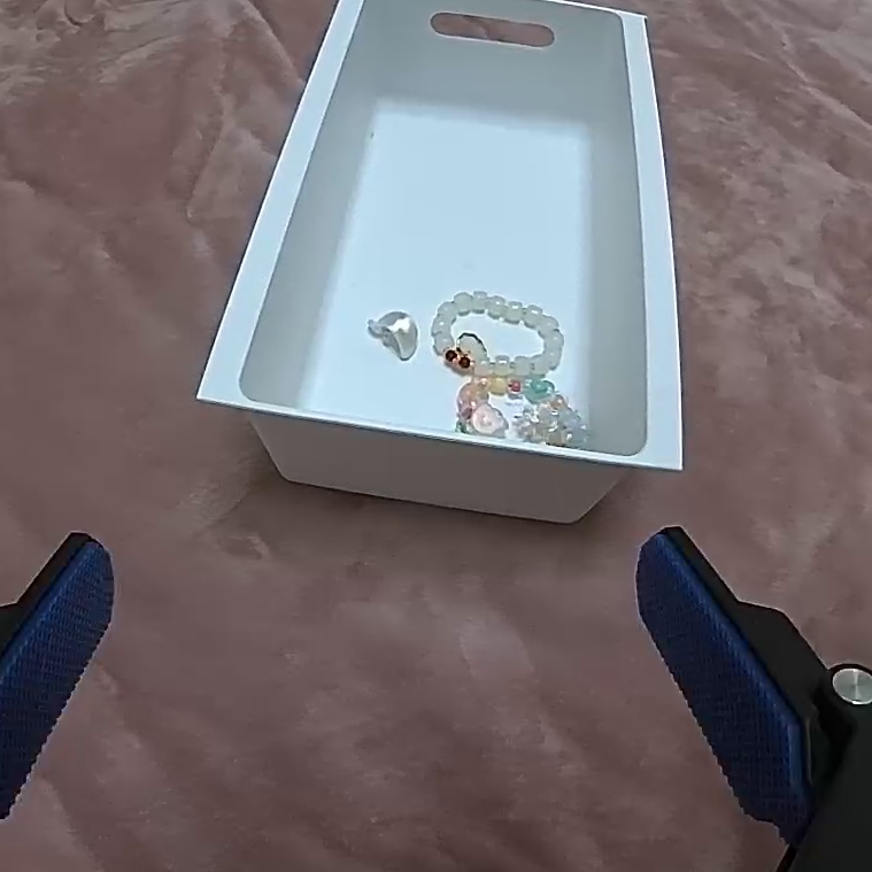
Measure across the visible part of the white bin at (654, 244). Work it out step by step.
Actual span: about 18.2 cm
Opposite edges: (255, 219), (675, 277)
Span in pixels = sqrt((675 - 255)^2 + (277 - 219)^2) = 424 px
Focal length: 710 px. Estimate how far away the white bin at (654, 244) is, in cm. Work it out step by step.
Depth = focal length * actual span / span in pixels = 710 * 18.2 / 424 = 30.5 cm
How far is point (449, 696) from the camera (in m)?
0.282
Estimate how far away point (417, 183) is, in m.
0.437
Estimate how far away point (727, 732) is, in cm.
7.7
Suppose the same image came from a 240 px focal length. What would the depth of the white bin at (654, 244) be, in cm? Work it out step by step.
Depth = focal length * actual span / span in pixels = 240 * 18.2 / 424 = 10.3 cm
